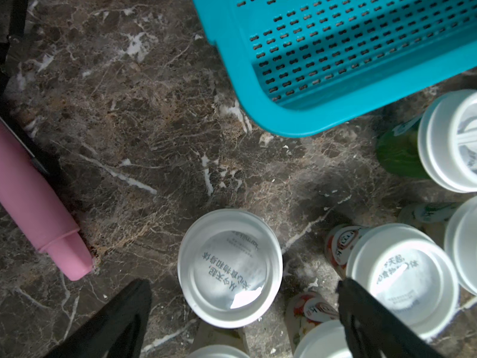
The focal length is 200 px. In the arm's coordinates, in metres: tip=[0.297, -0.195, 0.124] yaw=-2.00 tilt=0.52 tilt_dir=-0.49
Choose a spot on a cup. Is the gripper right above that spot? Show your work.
Cup: pixel (229, 259)
Spot straight below the gripper: (241, 256)
Gap right in the picture ≈ -0.008 m
Gap up in the picture ≈ -0.002 m
Picture right, in the arm's axes = (cos(yaw), sin(yaw)) = (cos(-2.00), sin(-2.00)) = (-0.416, -0.909)
Picture up, in the arm's axes = (-sin(yaw), cos(yaw)) = (0.909, -0.416)
Move = gap right × picture right + gap up × picture up = -0.008 × (-0.416, -0.909) + (-0.002) × (0.909, -0.416) = (0.002, 0.008) m
Target = tip + move = (0.297, -0.195) + (0.002, 0.008) = (0.299, -0.187) m
Length of the move = √(0.002² + 0.008²) = 0.008 m
Lined up (within 0.02 m)? 0.008 < 0.02, so yes
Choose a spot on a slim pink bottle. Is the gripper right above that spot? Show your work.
Slim pink bottle: pixel (55, 225)
Spot straight below the gripper: (241, 256)
Gap right in the picture ≈ -0.161 m
Gap up in the picture ≈ 0.012 m
Picture right, in the arm's axes = (cos(yaw), sin(yaw)) = (cos(-2.00), sin(-2.00)) = (-0.416, -0.909)
Picture up, in the arm's axes = (-sin(yaw), cos(yaw)) = (0.909, -0.416)
Move = gap right × picture right + gap up × picture up = -0.161 × (-0.416, -0.909) + 0.012 × (0.909, -0.416) = (0.078, 0.141) m
Target = tip + move = (0.297, -0.195) + (0.078, 0.141) = (0.375, -0.054) m
Length of the move = √(0.078² + 0.141²) = 0.161 m
Lined up (within 0.02 m)? 0.161 ≥ 0.02, so no
